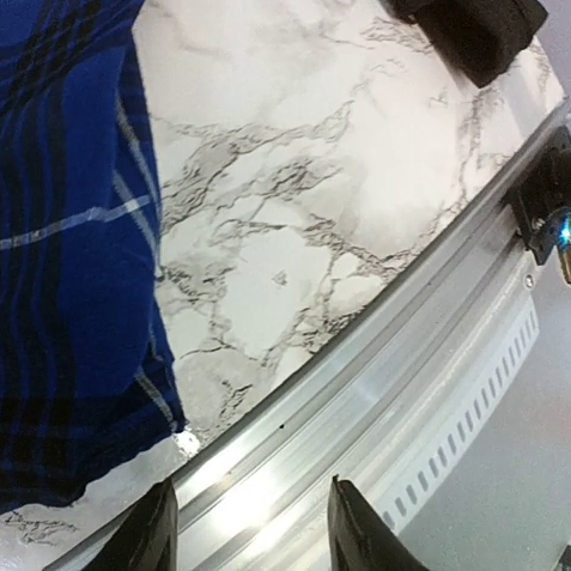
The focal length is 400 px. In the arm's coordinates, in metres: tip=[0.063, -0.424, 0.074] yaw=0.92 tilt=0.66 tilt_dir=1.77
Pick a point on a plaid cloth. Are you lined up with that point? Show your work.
Plaid cloth: at (17, 360)
Going straight down, the gripper lands at: (183, 439)
Offset right in the picture: about -0.058 m
Offset up in the picture: about 0.034 m
Picture right, in the arm's axes = (cos(yaw), sin(yaw)) = (cos(0.92), sin(0.92)) = (0.606, 0.796)
Picture up, in the arm's axes = (-sin(yaw), cos(yaw)) = (-0.796, 0.606)
Move = offset right * picture right + offset up * picture up = -0.058 * (0.606, 0.796) + 0.034 * (-0.796, 0.606) = (-0.062, -0.026) m
Goal = tip + move = (0.063, -0.424) + (-0.062, -0.026) = (0.001, -0.450) m
Distance to move = sqrt((-0.062)^2 + (-0.026)^2) = 0.067 m
Lined up (within 0.02 m)? 0.067 >= 0.02, so no
